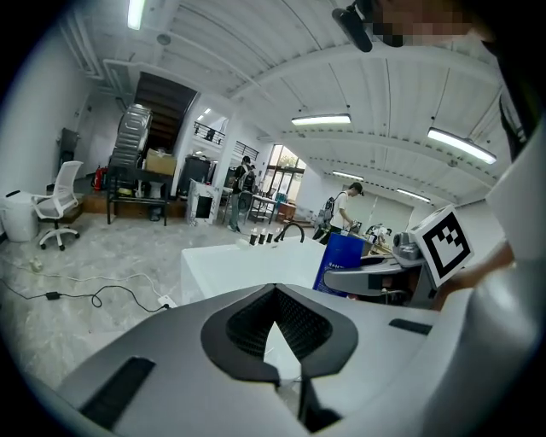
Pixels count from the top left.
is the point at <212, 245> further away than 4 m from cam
nope
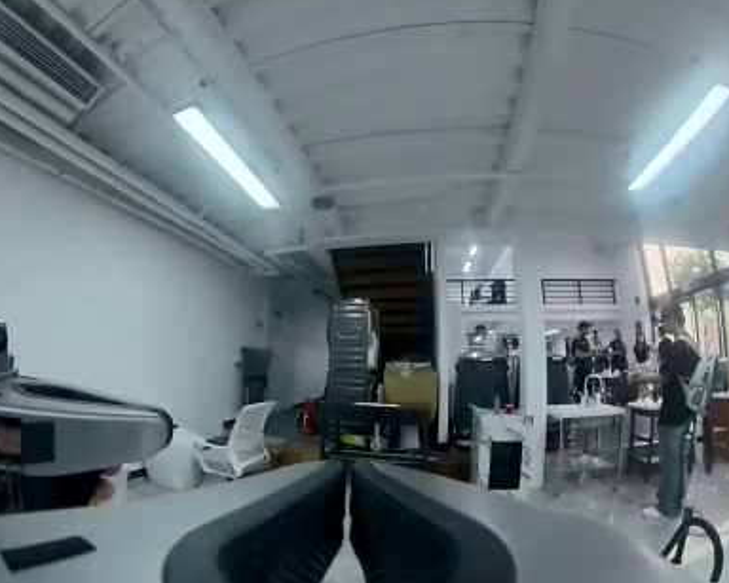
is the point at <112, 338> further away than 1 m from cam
yep
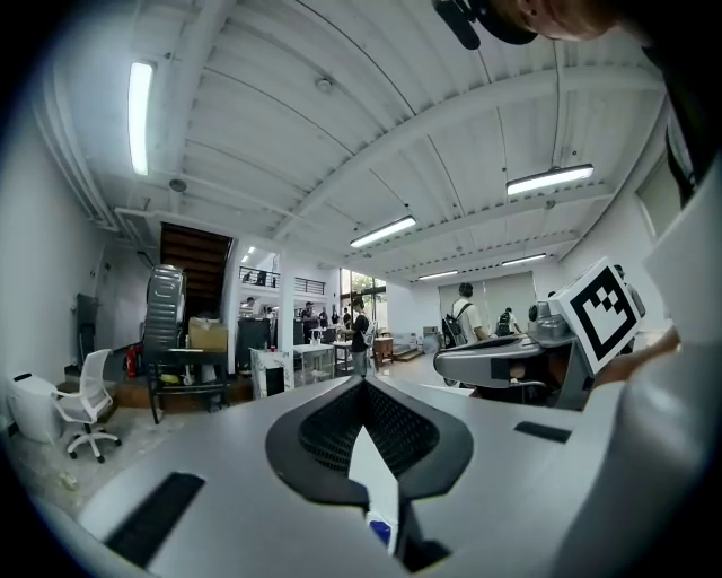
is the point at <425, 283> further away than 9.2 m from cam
nope
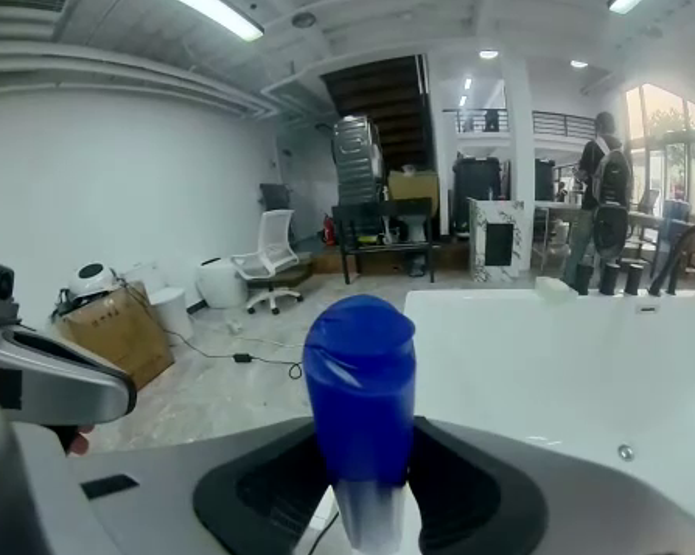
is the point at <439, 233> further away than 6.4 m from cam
nope
